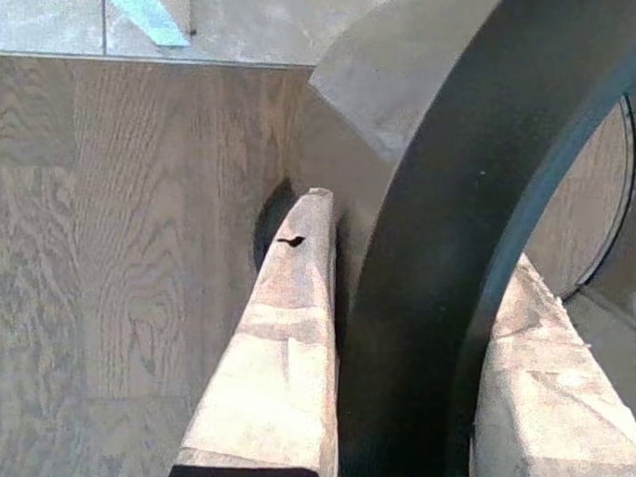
(1) Range to the spot at pixel column 80, row 129?
Solution: Approximately 30.3 inches.
(2) Tell me the distance from the viewpoint to the spot at pixel column 88, row 219.
Solution: Approximately 30.9 inches.
(3) What's the distance to the spot at pixel column 86, row 138 from the camera position?
Solution: Approximately 30.4 inches.
(4) Compute the depth of the spot at pixel column 41, row 244 in camera coordinates.
Solution: Approximately 30.8 inches.
(5) How long would a straight line from the spot at pixel column 88, row 219 to the spot at pixel column 80, row 129 be?
Solution: Approximately 4.5 inches.
(6) Could you work out the distance between the spot at pixel column 41, row 244 and the spot at pixel column 86, row 138?
Solution: Approximately 5.8 inches.
(7) How far is the spot at pixel column 102, row 19 from the spot at pixel column 127, row 246?
Solution: Approximately 11.2 inches.
